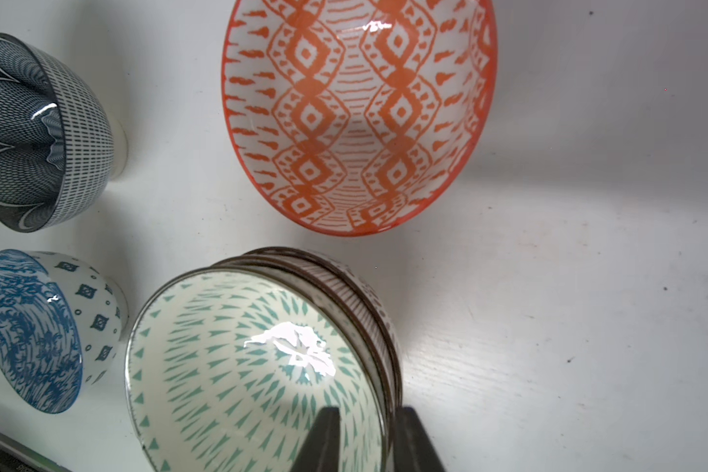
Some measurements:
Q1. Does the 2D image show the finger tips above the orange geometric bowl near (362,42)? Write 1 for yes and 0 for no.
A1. 0.

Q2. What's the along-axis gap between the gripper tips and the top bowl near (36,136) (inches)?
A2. Around 7.4in to go.

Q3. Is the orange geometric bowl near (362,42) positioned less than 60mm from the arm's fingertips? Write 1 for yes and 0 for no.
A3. 0

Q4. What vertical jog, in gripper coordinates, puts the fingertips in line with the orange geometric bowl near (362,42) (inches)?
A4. You'd move 3.8in up.

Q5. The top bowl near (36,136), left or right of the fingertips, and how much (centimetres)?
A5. 24.4cm left, more or less.

